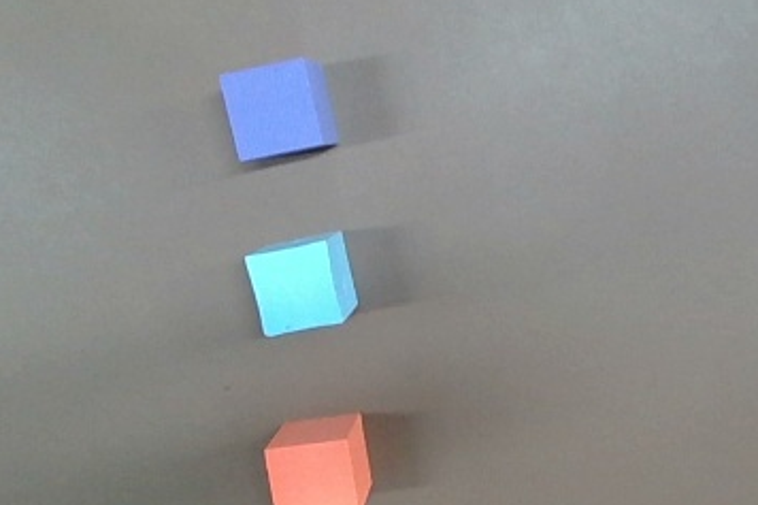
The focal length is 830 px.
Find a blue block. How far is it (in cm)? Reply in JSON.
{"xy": [303, 278], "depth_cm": 57.3}
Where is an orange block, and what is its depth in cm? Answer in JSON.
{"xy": [316, 461], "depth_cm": 59.3}
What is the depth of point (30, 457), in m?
0.661
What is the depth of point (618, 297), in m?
0.638
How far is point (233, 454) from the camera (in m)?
0.660
